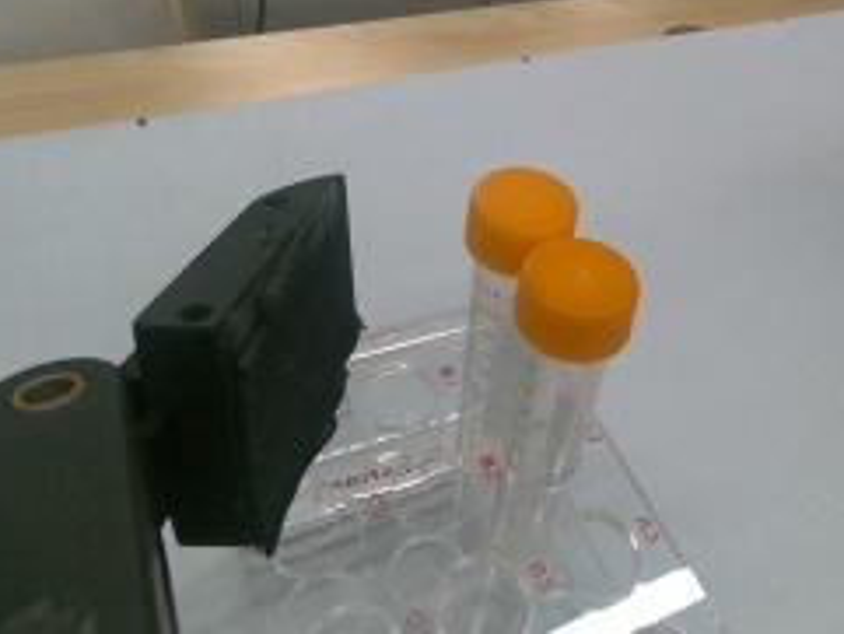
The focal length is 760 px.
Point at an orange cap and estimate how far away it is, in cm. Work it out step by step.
Location: (579, 281)
Endpoints: (563, 360), (589, 244)
Size in the image = sqrt((589 - 563)^2 + (360 - 244)^2) = 119 px
True size ≈ 2.1 cm
Distance = focal length * true size / size in the image = 760 * 2.1 / 119 = 13.4 cm
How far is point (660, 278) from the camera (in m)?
0.309
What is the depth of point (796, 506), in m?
0.237
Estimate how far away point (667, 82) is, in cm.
43.2
